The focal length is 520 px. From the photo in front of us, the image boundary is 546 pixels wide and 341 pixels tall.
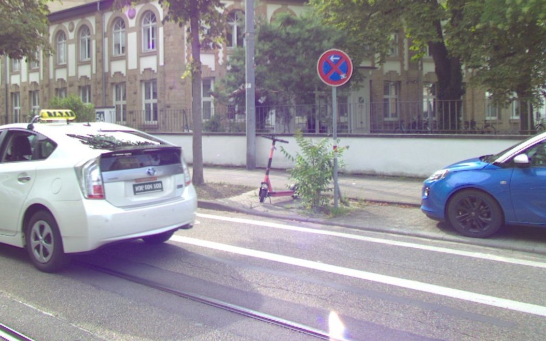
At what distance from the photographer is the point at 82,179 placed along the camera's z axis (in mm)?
4592

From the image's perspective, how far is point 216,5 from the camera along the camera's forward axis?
10479mm

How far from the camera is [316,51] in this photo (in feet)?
65.5

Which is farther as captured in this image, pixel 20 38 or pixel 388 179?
pixel 20 38

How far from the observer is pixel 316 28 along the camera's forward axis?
65.0 ft

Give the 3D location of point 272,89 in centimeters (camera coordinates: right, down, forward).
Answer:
(-3, -289, 1923)

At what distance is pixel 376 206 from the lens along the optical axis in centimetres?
957

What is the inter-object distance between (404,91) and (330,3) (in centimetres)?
1188

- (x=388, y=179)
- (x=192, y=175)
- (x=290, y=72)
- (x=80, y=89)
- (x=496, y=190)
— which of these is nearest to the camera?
(x=192, y=175)

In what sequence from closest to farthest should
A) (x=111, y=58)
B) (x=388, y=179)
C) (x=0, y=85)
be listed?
(x=388, y=179) → (x=111, y=58) → (x=0, y=85)

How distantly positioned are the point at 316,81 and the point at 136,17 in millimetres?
11722

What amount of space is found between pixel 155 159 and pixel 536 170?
16.0ft

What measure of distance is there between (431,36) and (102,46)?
17.1 meters

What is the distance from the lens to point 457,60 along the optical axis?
72.3ft

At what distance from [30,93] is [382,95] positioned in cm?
2223

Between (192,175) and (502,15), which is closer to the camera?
(192,175)

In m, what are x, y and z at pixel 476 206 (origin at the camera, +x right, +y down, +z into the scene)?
(2.60, 0.43, 7.33)

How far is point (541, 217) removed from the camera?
269 inches

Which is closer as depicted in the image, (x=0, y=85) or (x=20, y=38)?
(x=20, y=38)

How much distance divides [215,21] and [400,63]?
22790 mm

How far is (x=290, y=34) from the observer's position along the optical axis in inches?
821

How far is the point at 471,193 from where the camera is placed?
723 cm

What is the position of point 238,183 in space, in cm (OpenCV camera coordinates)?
(-34, 12, 497)
